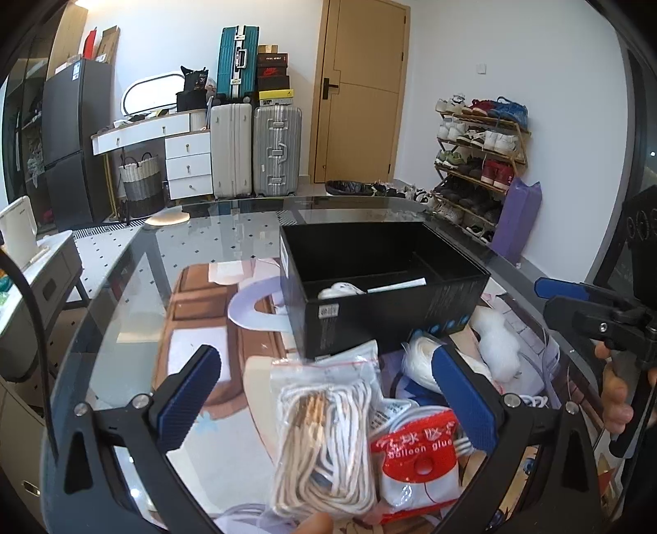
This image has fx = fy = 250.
Question: Could you tell me how far apart pixel 151,105 and pixel 435,102 really are? I need it in metres. Leave out the unit.
Answer: 2.41

Question: Could you tell me how far apart pixel 513,228 and pixel 200,170 really are? I need it in metres. Leave out the unit.
Answer: 2.05

Question: Could you tell me how far apart pixel 368,62 and pixel 345,178 really are? I need it in metres. Leave out the unit.
Answer: 1.25

Question: Looking at this photo, what's the depth of pixel 151,105? I need it in metres. Leave out the unit.
Answer: 1.33

Question: How far does the camera sit from pixel 200,170? I need it in metres. Leave out the unit.
Answer: 1.53

Question: Tell me the distance from the camera to pixel 435,102. I need it in metres. Leave out the unit.
Answer: 1.70

Question: Which has the lower depth value, pixel 513,228 or pixel 345,178?
Answer: pixel 513,228

Question: Pixel 368,62 and pixel 134,136: which is further from the camera?
Answer: pixel 368,62

